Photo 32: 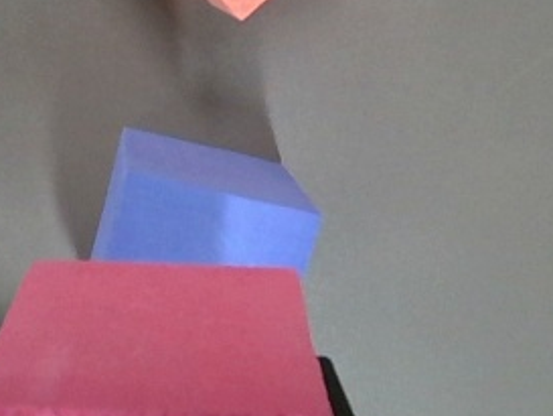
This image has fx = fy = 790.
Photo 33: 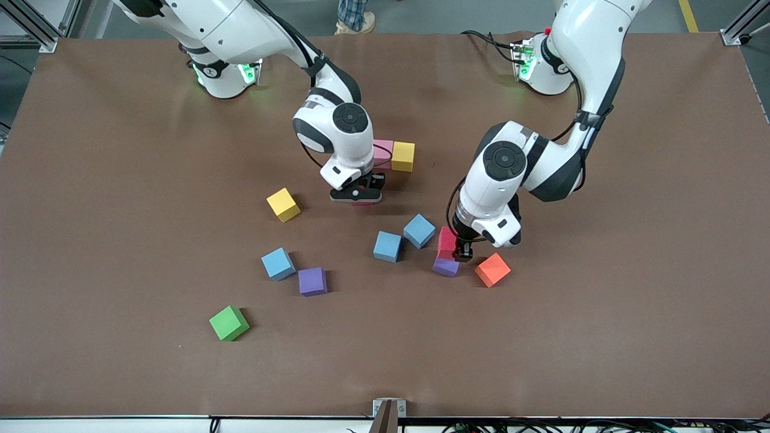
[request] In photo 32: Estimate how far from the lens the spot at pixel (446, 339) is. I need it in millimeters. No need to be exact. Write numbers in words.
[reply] three hundred twenty-seven millimetres
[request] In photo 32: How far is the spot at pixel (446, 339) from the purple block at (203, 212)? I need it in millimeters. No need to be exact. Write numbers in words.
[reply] one hundred forty-three millimetres
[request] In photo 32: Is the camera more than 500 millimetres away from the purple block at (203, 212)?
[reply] nope
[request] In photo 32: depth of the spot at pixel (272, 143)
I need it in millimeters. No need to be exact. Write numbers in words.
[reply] two hundred eighty-six millimetres
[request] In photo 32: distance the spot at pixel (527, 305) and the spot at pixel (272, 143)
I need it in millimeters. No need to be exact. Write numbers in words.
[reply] one hundred twenty-six millimetres
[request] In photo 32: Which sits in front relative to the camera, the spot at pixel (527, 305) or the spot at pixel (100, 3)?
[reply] the spot at pixel (100, 3)
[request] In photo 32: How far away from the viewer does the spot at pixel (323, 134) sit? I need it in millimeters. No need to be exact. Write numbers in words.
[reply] two hundred eighty-nine millimetres
